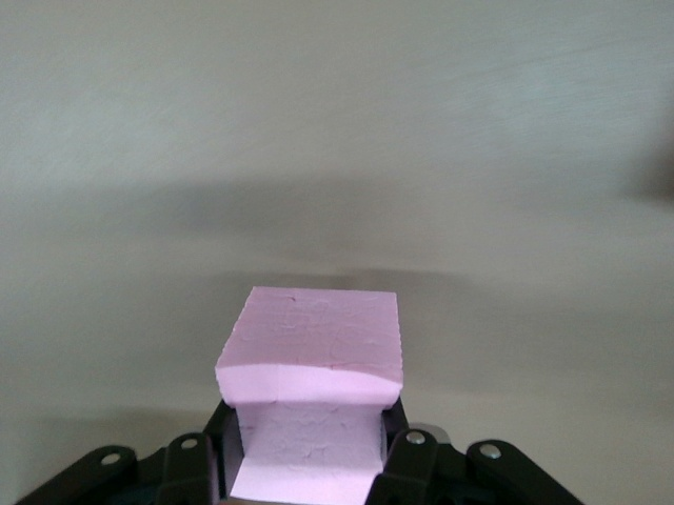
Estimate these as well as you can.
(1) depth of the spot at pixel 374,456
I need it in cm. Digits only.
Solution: 13.7
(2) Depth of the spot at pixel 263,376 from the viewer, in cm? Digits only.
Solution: 12.7
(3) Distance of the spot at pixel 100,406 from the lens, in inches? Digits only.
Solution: 10.8
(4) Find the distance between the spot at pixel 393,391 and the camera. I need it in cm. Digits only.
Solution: 12.7
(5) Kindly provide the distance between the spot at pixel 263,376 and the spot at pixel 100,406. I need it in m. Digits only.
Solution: 0.212
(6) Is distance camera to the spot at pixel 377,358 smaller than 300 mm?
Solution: Yep
